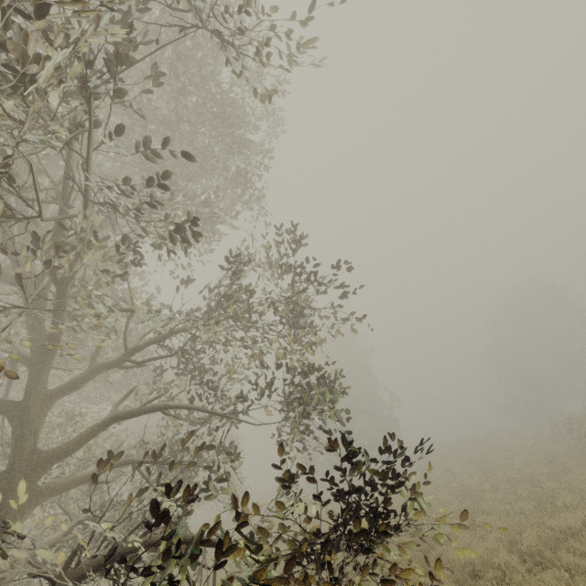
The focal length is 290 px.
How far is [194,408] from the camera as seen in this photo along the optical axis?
6004 mm

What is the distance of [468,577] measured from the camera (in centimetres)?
690

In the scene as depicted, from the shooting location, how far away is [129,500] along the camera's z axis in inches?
168

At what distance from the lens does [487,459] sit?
2192 centimetres

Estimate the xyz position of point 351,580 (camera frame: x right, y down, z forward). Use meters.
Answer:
(0.66, 3.26, 3.31)

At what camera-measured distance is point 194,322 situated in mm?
6445

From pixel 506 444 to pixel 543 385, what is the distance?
1924 centimetres

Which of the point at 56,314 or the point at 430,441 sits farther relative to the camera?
the point at 430,441

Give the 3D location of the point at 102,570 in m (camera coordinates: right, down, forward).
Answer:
(-2.67, 3.89, 4.11)

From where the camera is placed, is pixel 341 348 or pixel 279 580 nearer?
pixel 279 580

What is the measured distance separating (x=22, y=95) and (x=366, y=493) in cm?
518

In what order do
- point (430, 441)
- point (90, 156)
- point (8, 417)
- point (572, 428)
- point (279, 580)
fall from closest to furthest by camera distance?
point (279, 580) < point (90, 156) < point (8, 417) < point (572, 428) < point (430, 441)

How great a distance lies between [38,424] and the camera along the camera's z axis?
16.4 feet

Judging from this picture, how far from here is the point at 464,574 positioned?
22.8ft

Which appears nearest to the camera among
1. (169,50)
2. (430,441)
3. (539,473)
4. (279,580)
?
(279,580)

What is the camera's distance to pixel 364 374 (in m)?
35.0

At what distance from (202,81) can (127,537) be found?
942 centimetres

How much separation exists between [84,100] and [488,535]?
13904 millimetres

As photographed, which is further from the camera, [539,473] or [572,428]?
[572,428]

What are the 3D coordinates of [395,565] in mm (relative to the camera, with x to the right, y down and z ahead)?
(1146, 3058, 3289)

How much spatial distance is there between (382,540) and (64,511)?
6759mm
